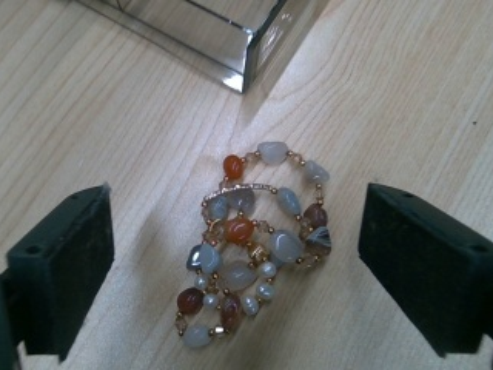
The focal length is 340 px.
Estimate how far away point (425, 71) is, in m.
0.128
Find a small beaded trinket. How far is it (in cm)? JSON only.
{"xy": [222, 281], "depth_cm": 11.5}
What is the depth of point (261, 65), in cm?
13.3
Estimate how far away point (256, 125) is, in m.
0.130
